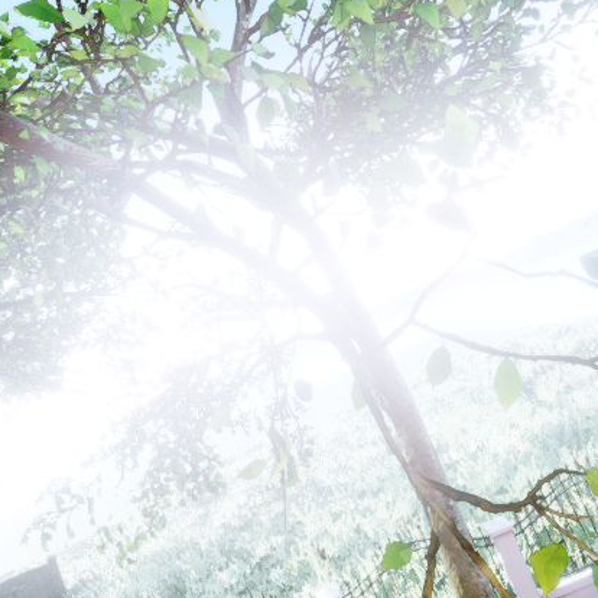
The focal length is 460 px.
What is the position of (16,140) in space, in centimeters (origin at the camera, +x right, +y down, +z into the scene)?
(-201, -113, 327)

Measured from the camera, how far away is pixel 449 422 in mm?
23662

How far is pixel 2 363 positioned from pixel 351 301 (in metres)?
7.68

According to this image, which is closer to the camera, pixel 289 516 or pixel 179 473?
pixel 179 473

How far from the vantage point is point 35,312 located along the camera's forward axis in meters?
10.0

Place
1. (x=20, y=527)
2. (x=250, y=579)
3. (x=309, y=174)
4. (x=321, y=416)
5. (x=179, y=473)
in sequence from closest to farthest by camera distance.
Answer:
1. (x=309, y=174)
2. (x=179, y=473)
3. (x=250, y=579)
4. (x=321, y=416)
5. (x=20, y=527)

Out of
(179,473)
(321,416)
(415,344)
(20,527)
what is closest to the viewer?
(179,473)

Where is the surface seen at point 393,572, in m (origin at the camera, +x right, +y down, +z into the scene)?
(2.40, 6.89, 11.96)

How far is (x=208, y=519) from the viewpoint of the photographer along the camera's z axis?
22.9 metres

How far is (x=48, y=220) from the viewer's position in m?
5.49

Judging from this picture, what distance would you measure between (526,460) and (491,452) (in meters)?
2.06

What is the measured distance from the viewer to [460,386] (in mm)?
30994

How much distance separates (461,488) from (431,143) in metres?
18.5

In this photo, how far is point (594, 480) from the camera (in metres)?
1.09

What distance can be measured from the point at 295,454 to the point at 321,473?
645 centimetres

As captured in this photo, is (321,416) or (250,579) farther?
(321,416)

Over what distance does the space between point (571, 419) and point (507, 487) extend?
147 inches

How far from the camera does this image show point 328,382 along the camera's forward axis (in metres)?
74.5

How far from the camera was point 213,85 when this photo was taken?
2783 mm

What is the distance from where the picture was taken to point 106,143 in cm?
577

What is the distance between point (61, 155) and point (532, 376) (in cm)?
2754

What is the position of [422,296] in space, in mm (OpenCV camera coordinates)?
(413, -10, 1539)

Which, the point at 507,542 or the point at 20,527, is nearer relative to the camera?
the point at 507,542
